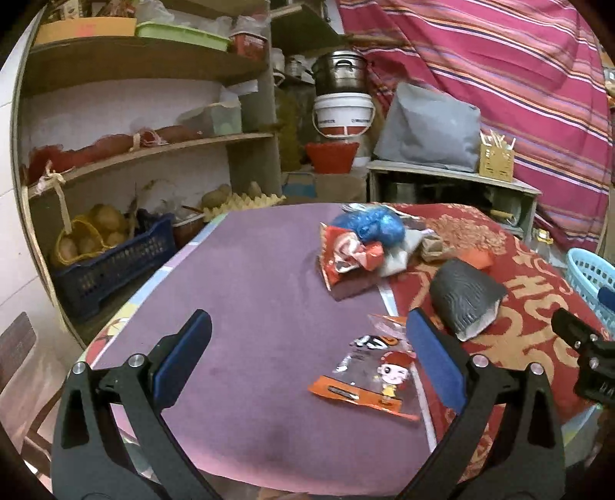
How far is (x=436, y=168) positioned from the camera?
833 millimetres

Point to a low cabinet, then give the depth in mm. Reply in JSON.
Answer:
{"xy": [454, 185], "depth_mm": 899}

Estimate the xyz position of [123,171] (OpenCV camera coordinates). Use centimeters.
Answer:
(-57.8, -23.0, 55.5)

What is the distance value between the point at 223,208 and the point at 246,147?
11.41 inches

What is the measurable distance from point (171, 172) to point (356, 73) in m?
0.916

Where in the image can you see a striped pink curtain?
[500, 77]

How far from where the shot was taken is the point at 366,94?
3.138ft

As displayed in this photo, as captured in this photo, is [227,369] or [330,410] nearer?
[330,410]

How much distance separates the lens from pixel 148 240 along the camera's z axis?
473 mm

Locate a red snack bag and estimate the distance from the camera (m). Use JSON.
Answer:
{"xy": [346, 262], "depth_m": 0.274}

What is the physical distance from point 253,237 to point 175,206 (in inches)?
13.65

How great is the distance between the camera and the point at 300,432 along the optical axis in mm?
132

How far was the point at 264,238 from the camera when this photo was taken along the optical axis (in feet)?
1.469

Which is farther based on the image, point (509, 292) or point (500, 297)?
point (509, 292)

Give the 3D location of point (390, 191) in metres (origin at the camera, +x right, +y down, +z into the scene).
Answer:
(0.360, -0.233, 0.974)

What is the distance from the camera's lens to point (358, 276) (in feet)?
0.905

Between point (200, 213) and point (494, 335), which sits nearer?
point (494, 335)

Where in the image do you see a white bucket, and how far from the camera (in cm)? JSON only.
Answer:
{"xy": [342, 115], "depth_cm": 97.9}

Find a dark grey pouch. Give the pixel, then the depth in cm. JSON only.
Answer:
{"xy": [465, 300], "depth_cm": 18.2}

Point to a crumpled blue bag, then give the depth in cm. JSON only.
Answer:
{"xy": [371, 225], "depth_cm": 28.0}

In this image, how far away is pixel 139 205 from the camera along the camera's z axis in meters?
0.616

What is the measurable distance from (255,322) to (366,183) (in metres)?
0.821

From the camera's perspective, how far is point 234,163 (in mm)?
987
